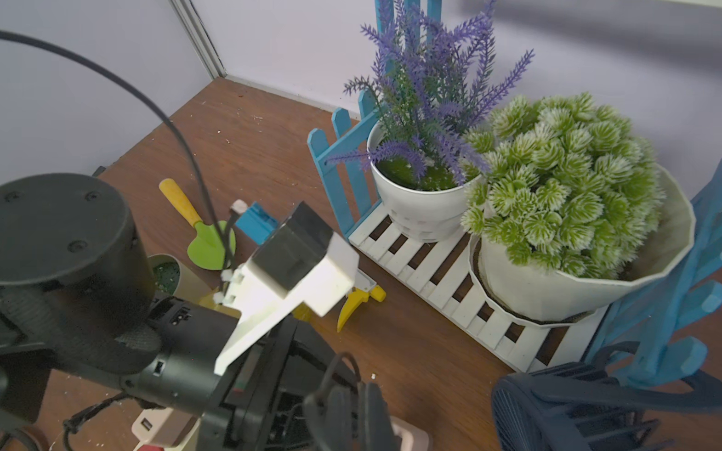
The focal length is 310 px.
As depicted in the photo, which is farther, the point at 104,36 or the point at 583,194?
the point at 104,36

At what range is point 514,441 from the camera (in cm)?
25.1

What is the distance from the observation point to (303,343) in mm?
190

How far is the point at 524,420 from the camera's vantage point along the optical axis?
8.70 inches

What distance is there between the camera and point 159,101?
2.238 feet

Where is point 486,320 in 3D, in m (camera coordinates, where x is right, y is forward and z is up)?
(0.135, 0.343, -0.097)

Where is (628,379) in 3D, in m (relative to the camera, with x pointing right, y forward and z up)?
(0.177, 0.213, -0.096)

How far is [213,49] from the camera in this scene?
734 mm

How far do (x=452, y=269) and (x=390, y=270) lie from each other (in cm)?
7.4

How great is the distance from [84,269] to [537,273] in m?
0.276

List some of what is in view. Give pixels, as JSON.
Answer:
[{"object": "pink plug", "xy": [412, 447]}]

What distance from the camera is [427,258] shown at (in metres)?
0.390

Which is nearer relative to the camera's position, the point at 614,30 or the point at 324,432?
the point at 324,432

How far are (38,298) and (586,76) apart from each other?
1.567ft

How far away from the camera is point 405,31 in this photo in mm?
253

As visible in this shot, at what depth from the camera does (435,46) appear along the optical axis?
0.792 ft

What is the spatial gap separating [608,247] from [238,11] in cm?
68.1

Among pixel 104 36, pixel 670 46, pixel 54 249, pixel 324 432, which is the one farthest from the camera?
pixel 104 36
